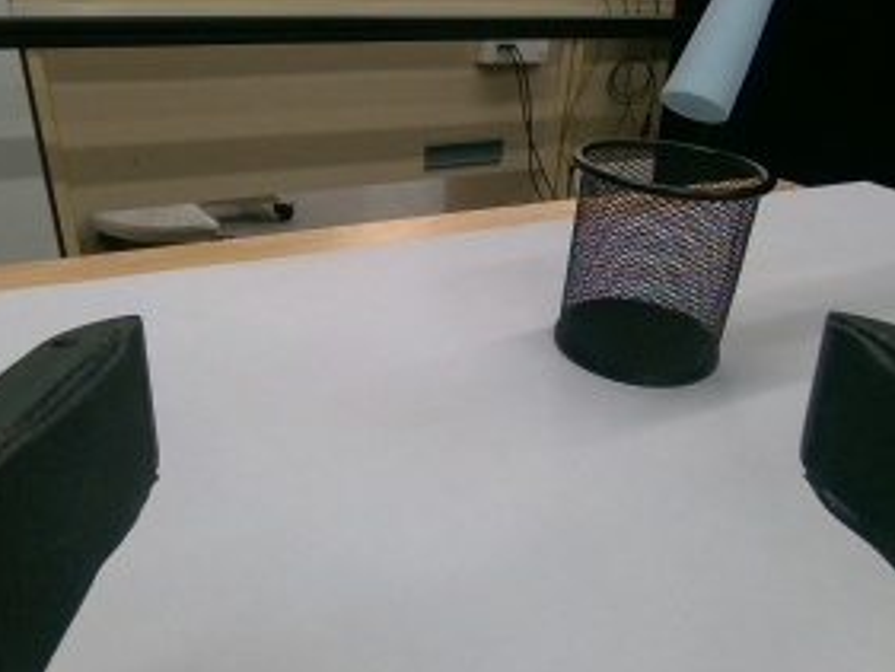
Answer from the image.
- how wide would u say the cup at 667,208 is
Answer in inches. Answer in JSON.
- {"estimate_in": 2.9}
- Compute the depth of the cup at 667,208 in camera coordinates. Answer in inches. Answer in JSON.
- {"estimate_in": 11.2}
